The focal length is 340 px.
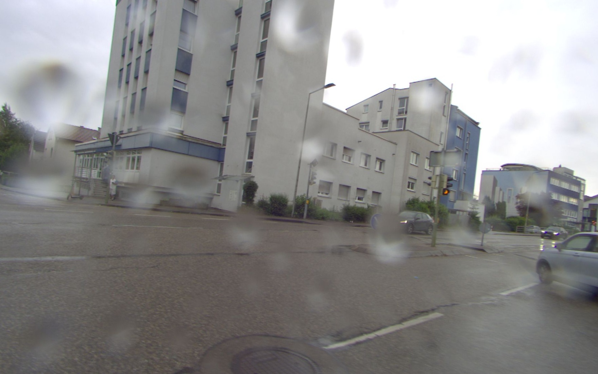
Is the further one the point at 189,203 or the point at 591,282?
the point at 189,203

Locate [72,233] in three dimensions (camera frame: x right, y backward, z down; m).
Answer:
(-5.47, -8.00, 1.08)

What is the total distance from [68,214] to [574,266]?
14797 millimetres

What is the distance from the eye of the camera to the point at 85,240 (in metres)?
7.37

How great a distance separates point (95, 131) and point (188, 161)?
41.8 meters

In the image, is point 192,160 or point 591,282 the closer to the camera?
point 591,282

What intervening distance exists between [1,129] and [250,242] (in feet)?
293

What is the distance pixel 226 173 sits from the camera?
25.6 meters

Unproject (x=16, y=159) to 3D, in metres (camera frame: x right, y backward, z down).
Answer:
(-53.37, -63.09, -5.06)

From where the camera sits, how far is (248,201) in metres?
21.7

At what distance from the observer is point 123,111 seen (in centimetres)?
2870

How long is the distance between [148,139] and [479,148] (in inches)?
1795

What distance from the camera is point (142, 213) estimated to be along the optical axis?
50.9 feet

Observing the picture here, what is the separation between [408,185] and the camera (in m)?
36.0

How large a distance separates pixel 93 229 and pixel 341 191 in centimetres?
2353

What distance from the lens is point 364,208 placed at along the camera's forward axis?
87.0 ft

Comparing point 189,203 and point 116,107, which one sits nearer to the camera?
point 189,203

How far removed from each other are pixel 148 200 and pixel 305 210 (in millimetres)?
11001

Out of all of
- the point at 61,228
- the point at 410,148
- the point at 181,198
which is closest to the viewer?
the point at 61,228

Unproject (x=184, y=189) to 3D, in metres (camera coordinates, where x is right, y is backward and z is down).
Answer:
(-7.16, -20.92, 0.14)

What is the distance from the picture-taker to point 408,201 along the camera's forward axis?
3463 centimetres

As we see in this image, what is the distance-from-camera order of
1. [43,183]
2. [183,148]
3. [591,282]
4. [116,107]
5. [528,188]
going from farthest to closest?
[528,188] > [43,183] > [116,107] > [183,148] > [591,282]

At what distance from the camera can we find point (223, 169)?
27.1 m
